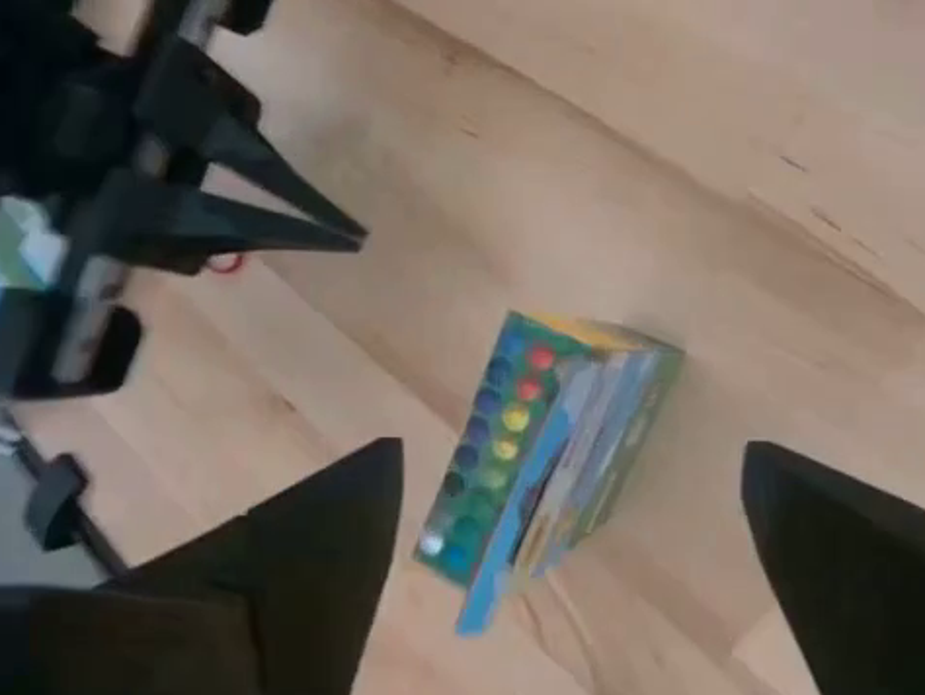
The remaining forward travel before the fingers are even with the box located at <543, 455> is 1.4 inches.
